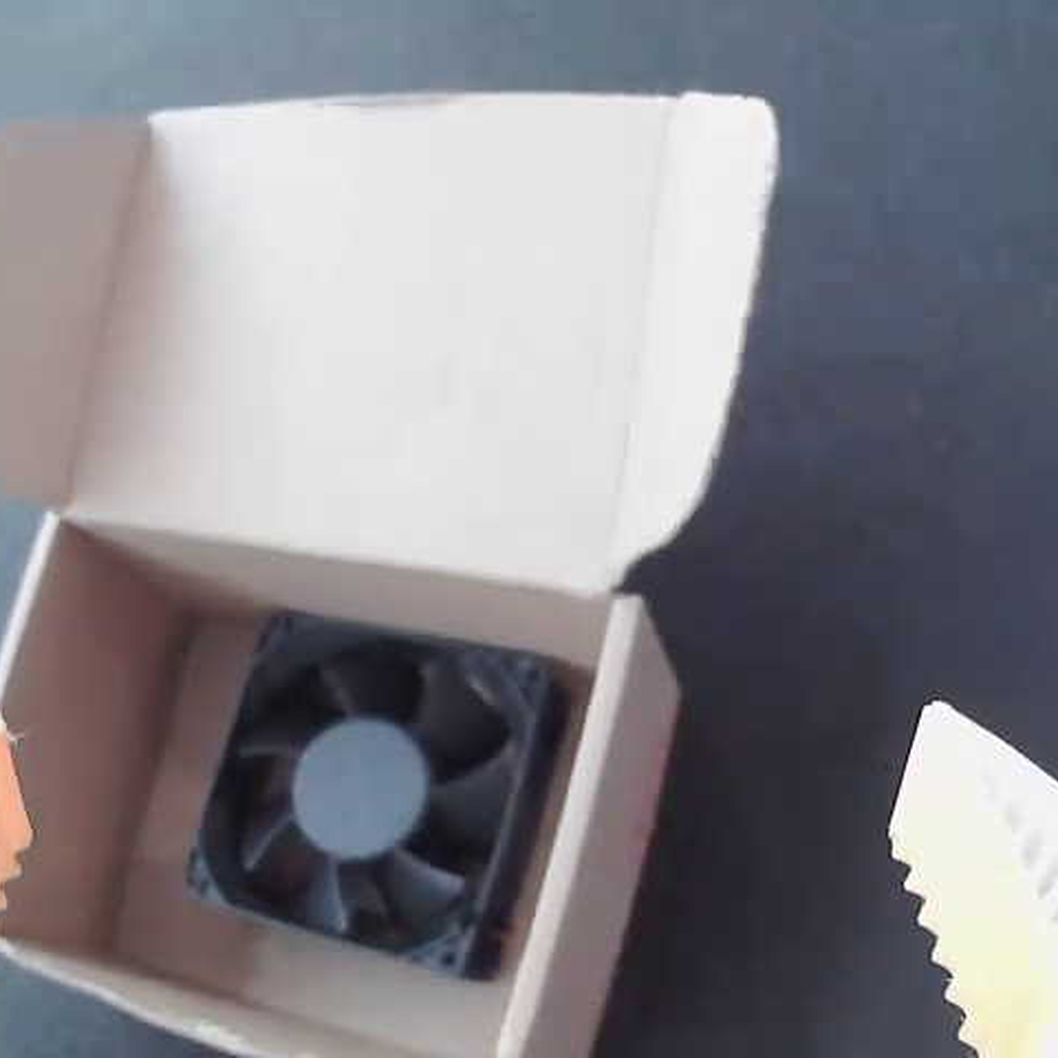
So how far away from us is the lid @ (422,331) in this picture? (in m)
0.301 metres
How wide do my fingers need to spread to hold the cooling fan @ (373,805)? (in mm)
95 millimetres
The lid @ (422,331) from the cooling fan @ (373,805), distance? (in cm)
13.3 centimetres
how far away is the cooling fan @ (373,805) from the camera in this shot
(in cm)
33.8 centimetres
